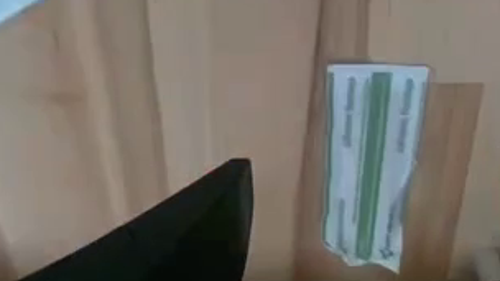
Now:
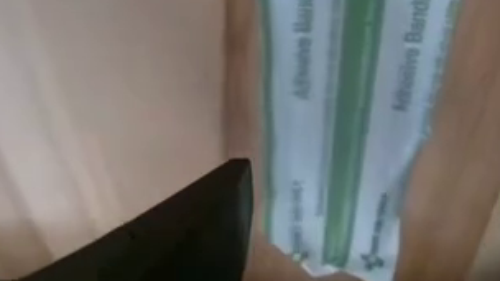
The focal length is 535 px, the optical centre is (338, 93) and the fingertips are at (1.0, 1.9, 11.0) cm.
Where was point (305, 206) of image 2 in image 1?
[345, 216]
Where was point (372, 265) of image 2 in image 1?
[386, 256]
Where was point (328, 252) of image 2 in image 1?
[359, 248]
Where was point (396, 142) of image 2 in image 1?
[398, 172]
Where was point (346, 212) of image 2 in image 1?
[370, 219]
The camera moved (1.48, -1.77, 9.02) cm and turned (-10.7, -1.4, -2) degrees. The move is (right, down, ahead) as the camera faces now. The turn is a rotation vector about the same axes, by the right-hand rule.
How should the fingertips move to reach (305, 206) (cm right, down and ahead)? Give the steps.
In image 1: (345, 216)
Lens distortion: small
With the camera's turn undone = (345, 216) rotated by (10.7, 1.4, 2) degrees = (355, 114)
Shift in y = 114 − 206 = -92 px
Pixels from centre = 114 − 93 = 21 px
Depth = (focal length × move down − pixels from centre × move ahead) ÷ shift = (535 × (-1.77) − 21 × 9.02) ÷ (-92) = (-946.95 − 189.42) ÷ (-92) = -1136.37 ÷ (-92) = 12.4 cm
Right of the camera = (x − centre x) × depth ÷ focal length = (305 − 338) × 12.4 ÷ 535 = -0.8 cm
Down from the camera = (y − centre y) × depth ÷ focal length = (206 − 93) × 12.4 ÷ 535 = 2.6 cm
Offset = (right, down, depth) − fingertips = (-0.8, 2.6, 12.4) − (1.0, 1.9, 11.0) = (-1.8, 0.7, 1.4) cm
Would closing now pinch that exact spot? maybe
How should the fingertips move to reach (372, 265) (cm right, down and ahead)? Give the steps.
In image 1: (386, 256)
Lens distortion: small
With the camera's turn undone = (386, 256) rotated by (10.7, 1.4, 2) degrees = (393, 154)
Shift in y = 154 − 265 = -111 px
Pixels from centre = 154 − 93 = 61 px
Depth = (focal length × move down − pixels from centre × move ahead) ÷ shift = (535 × (-1.77) − 61 × 9.02) ÷ (-111) = (-946.95 − 550.22) ÷ (-111) = -1497.17 ÷ (-111) = 13.5 cm
Right of the camera = (x − centre x) × depth ÷ focal length = (372 − 338) × 13.5 ÷ 535 = 0.9 cm
Down from the camera = (y − centre y) × depth ÷ focal length = (265 − 93) × 13.5 ÷ 535 = 4.3 cm
Offset = (right, down, depth) − fingertips = (0.9, 4.3, 13.5) − (1.0, 1.9, 11.0) = (-0.1, 2.4, 2.5) cm
Would closing now pinch that exact spot? no
